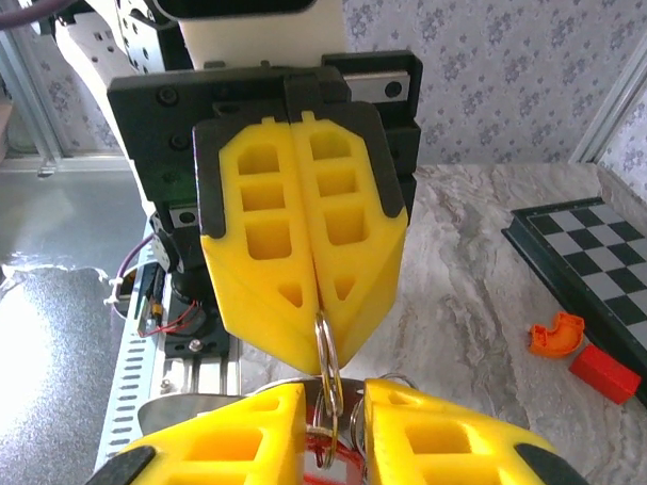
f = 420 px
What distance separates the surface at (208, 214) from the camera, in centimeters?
10.0 centimeters
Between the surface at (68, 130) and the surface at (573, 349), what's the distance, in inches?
31.9 inches
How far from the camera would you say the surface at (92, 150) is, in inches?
28.0 inches
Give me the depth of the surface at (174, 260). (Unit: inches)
16.5 inches
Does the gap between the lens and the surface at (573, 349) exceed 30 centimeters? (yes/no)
yes
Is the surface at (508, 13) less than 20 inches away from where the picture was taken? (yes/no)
no
